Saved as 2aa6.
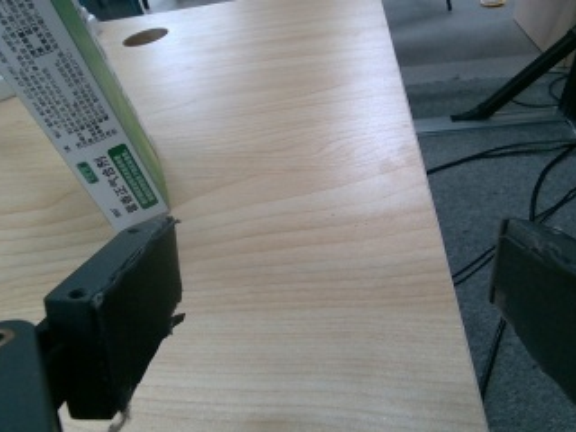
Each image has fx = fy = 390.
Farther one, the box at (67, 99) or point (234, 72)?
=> point (234, 72)
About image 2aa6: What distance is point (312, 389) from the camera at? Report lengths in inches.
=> about 4.9 in
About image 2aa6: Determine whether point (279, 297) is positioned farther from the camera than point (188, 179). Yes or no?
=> no
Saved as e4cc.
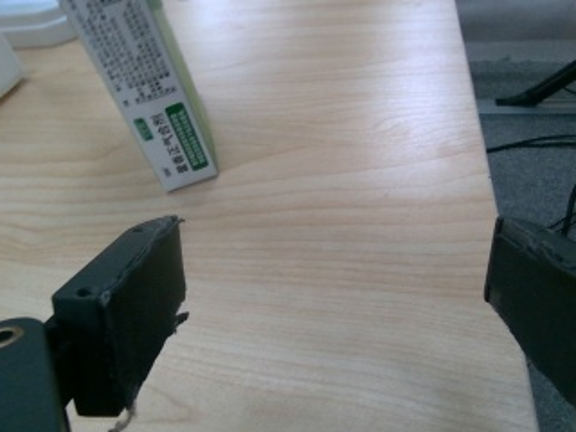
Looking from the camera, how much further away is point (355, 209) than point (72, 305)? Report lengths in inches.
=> about 4.2 in
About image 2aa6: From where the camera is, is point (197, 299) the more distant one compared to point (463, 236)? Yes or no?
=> no
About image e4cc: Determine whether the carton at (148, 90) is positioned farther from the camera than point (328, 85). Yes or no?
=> no
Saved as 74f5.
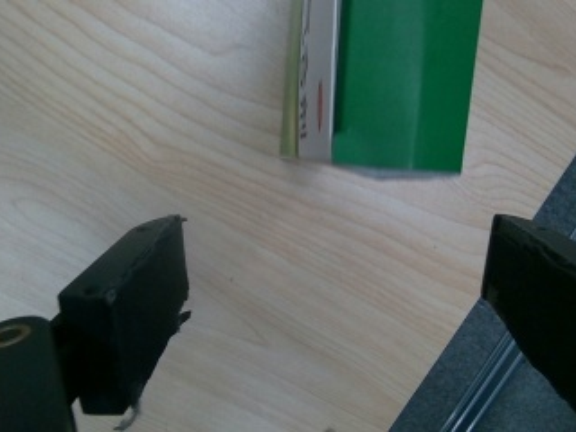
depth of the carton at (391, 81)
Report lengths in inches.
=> about 2.7 in
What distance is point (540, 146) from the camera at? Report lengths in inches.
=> about 9.0 in
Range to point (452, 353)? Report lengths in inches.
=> about 40.2 in
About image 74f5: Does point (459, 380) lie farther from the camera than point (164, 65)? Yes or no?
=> yes
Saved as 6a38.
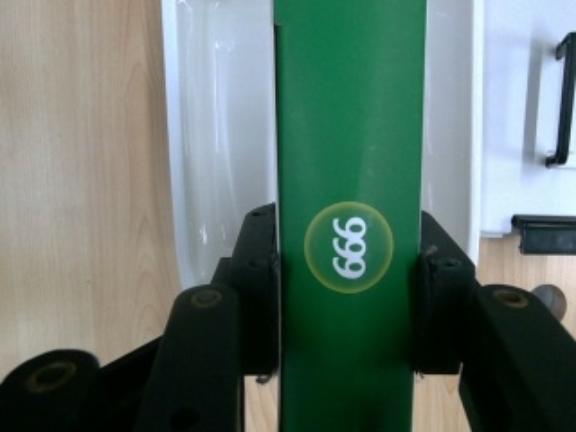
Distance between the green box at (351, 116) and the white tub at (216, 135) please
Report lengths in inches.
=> about 10.8 in
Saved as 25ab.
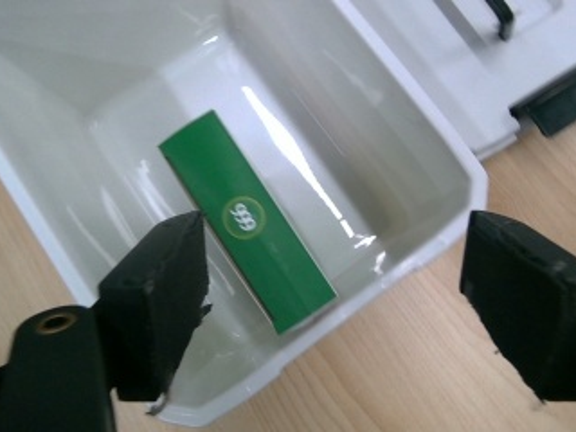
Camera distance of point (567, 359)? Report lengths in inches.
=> about 2.6 in
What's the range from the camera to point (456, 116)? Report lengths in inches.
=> about 10.9 in
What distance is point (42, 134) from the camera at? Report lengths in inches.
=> about 9.2 in
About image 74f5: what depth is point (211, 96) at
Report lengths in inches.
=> about 8.0 in
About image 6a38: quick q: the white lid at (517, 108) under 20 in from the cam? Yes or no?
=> yes
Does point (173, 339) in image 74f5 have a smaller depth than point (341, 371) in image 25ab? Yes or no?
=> yes
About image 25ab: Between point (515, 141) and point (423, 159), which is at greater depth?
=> point (515, 141)
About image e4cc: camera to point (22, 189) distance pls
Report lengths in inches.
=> about 8.6 in
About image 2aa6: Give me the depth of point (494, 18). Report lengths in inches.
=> about 71.8 in
